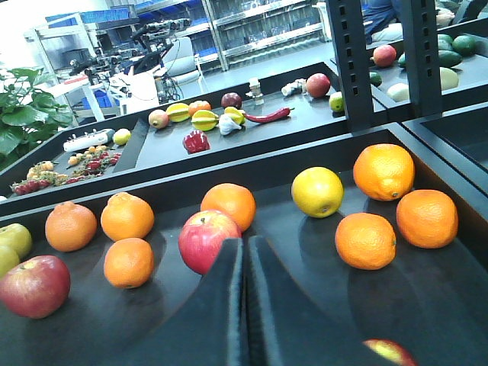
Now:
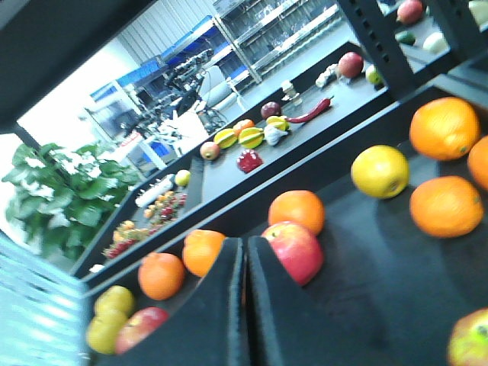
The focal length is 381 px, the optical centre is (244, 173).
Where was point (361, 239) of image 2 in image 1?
[282, 248]
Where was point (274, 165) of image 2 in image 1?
[220, 154]
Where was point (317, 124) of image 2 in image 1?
[272, 129]
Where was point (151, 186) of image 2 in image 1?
[85, 134]
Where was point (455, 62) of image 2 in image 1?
[411, 116]
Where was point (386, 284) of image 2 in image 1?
hidden
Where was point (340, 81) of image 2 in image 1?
[304, 97]
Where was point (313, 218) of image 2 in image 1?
[244, 215]
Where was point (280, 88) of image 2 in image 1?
[247, 83]
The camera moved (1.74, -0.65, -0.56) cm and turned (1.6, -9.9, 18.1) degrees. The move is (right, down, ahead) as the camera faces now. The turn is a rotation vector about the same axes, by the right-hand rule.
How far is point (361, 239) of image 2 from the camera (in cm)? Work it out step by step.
Match in image 1: (282, 248)
Lens distortion: small
With the camera's turn undone = (282, 248) rotated by (-1.6, 9.9, -18.1) degrees = (374, 235)
Disparity in x = 374 - 361 = 13 px
Pixels from centre = 374 - 244 = 130 px
Depth = (focal length * move right - pixels from centre * move ahead) / disparity = (381 * 1.74 - 130 * (-0.56)) / 13 = (662.94 - (-72.8)) / 13 = 735.74 / 13 = 56.6 cm
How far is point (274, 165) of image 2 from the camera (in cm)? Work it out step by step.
Match in image 1: (220, 154)
Lens distortion: small
With the camera's turn undone = (220, 154) rotated by (-1.6, 9.9, -18.1) degrees = (282, 163)
Disparity in x = 282 - 274 = 8 px, too small to triangulate
Depth by eye ~ 87.8 cm
